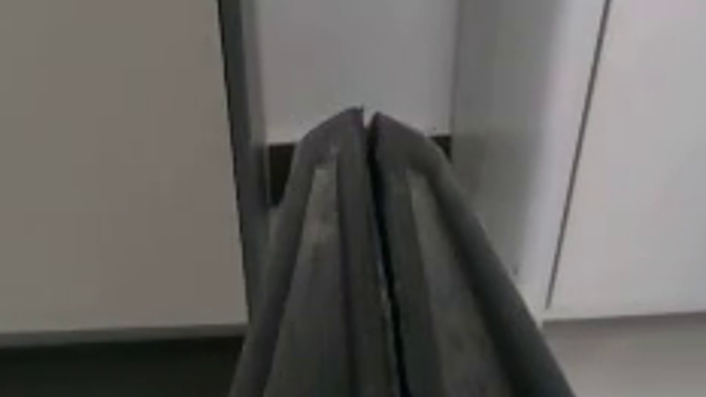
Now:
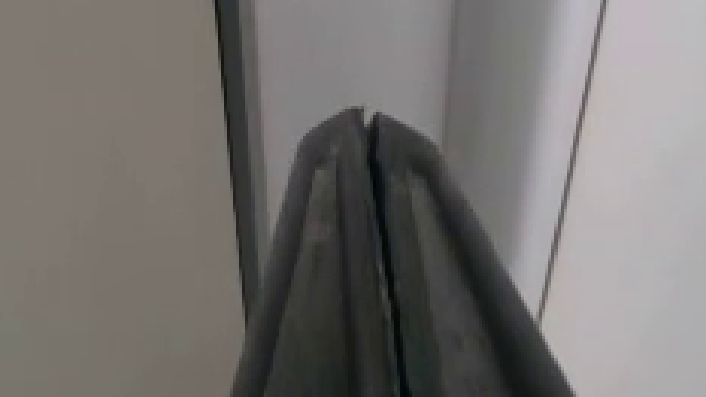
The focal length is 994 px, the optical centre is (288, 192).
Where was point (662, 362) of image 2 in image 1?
out of view
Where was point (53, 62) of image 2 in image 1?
out of view
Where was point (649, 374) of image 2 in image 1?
out of view
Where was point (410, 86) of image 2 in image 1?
out of view
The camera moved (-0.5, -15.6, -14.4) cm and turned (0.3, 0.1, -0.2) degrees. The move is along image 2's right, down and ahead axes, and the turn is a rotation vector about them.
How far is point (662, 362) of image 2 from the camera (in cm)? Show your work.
In image 1: out of view, so can't triangulate
Estimated depth: about 66.7 cm
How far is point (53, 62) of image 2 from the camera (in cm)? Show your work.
In image 1: out of view, so can't triangulate
Estimated depth: about 48.1 cm
